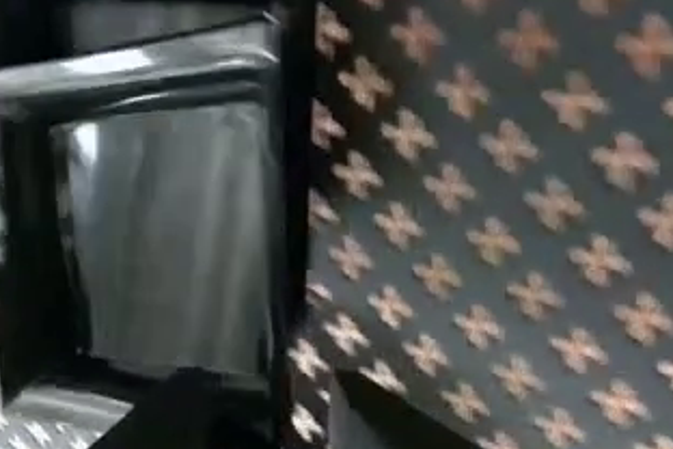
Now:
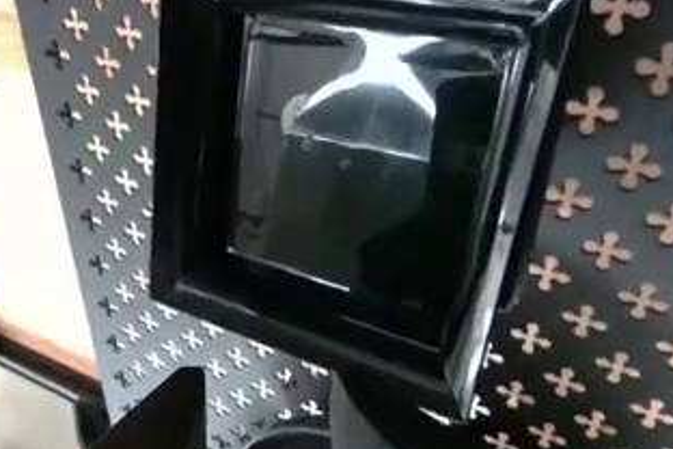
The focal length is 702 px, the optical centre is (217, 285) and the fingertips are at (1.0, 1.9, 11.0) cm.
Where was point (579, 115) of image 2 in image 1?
[346, 178]
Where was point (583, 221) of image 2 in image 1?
[366, 280]
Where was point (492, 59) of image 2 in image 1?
[246, 116]
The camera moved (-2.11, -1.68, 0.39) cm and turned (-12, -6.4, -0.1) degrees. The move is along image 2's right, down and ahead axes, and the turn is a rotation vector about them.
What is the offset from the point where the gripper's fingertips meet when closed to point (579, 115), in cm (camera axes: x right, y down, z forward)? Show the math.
Same point in image 1: (346, 178)
Lens distortion: small
Corrected for the turn = (346, 178) rotated by (12, 6.4, 0.1) degrees = (440, 15)
Disparity in x = 440 − 579 = -139 px
Pixels from centre = 440 − 217 = 223 px
Depth = (focal length × move right − pixels from centre × move ahead) / disparity = (702 × (-2.11) − 223 × 0.39) / (-139) = (-1481.22 − 86.97) / (-139) = -1568.19 / (-139) = 11.3 cm
Right of the camera = (x − centre x) × depth / focal length = (579 − 217) × 11.3 / 702 = 5.8 cm
Down from the camera = (y − centre y) × depth / focal length = (115 − 285) × 11.3 / 702 = -2.7 cm
Offset = (right, down, depth) − fingertips = (5.8, -2.7, 11.3) − (1.0, 1.9, 11.0) = (4.8, -4.6, 0.3) cm
Would closing now pinch that exact spot? no
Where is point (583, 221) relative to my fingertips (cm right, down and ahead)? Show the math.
Same point in image 1: (366, 280)
Lens distortion: small
Corrected for the turn = (366, 280) rotated by (12, 6.4, 0.1) degrees = (455, 128)
Disparity in x = 455 − 583 = -128 px
Pixels from centre = 455 − 217 = 238 px
Depth = (focal length × move right − pixels from centre × move ahead) / disparity = (702 × (-2.11) − 238 × 0.39) / (-128) = (-1481.22 − 92.82) / (-128) = -1574.04 / (-128) = 12.3 cm
Right of the camera = (x − centre x) × depth / focal length = (583 − 217) × 12.3 / 702 = 6.4 cm
Down from the camera = (y − centre y) × depth / focal length = (221 − 285) × 12.3 / 702 = -1.1 cm
Offset = (right, down, depth) − fingertips = (6.4, -1.1, 12.3) − (1.0, 1.9, 11.0) = (5.4, -3.0, 1.3) cm
Would closing now pinch that exact spot? no
